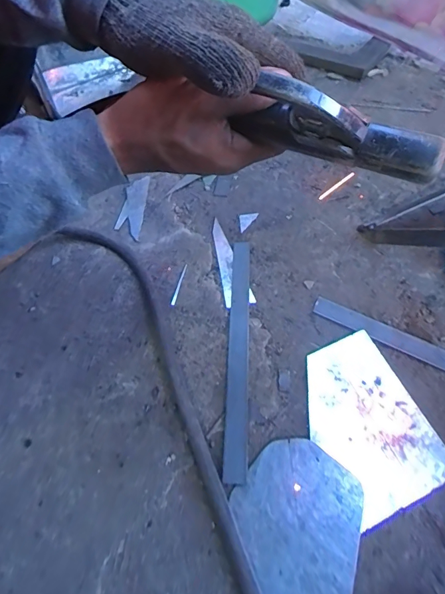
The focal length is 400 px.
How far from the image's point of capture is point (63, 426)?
1.568ft

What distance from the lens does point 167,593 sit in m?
0.400

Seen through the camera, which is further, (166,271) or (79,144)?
(166,271)

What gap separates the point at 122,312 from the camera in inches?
21.17

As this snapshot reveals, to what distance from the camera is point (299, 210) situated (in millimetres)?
599

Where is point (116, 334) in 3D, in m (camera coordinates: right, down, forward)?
(-0.128, 0.033, 0.523)

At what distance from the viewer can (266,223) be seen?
0.589 metres

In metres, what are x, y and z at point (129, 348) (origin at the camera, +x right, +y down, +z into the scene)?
(-0.109, 0.048, 0.513)

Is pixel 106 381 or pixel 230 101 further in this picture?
pixel 106 381

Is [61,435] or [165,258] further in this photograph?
[165,258]

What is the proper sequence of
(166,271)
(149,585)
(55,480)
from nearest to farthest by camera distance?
1. (149,585)
2. (55,480)
3. (166,271)

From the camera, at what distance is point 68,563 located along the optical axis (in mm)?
418

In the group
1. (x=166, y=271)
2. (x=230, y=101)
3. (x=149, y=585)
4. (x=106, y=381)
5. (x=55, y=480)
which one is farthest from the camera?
(x=166, y=271)

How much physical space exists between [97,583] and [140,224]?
40.3cm

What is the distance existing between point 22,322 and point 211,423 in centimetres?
28.1

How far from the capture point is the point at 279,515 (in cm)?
41.2

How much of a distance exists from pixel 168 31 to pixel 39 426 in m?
0.430

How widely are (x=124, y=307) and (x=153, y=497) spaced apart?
213 mm

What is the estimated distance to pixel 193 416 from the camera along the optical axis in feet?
1.498

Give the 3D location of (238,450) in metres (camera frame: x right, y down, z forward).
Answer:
(0.019, 0.139, 0.443)

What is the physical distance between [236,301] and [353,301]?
0.149m

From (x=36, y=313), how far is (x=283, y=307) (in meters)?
0.323

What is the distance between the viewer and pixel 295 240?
22.44 inches
